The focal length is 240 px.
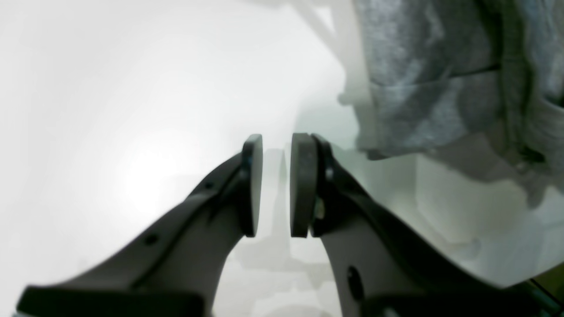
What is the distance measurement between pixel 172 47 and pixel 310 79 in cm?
8.6

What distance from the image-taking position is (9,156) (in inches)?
6.01

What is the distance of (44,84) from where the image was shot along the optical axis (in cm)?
14.7

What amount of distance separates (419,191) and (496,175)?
2.07 inches

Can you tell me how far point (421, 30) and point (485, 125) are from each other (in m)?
0.070

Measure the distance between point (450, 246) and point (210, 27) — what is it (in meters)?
0.212

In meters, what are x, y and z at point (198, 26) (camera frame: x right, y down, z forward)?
(-0.053, -0.081, 0.143)

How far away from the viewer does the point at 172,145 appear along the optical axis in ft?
0.500

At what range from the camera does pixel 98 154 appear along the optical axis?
0.501ft

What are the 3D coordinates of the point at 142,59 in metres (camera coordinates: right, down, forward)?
(-0.088, -0.062, 0.145)

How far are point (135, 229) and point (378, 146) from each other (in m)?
0.170

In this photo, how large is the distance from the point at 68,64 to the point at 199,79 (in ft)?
0.266

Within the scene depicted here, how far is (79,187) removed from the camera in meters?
0.156

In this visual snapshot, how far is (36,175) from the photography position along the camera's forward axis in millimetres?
154

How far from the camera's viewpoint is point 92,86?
147 mm

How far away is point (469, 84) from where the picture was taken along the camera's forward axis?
133 millimetres

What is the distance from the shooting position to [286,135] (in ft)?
0.497

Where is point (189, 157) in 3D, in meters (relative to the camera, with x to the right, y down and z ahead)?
(-0.062, -0.002, 0.153)
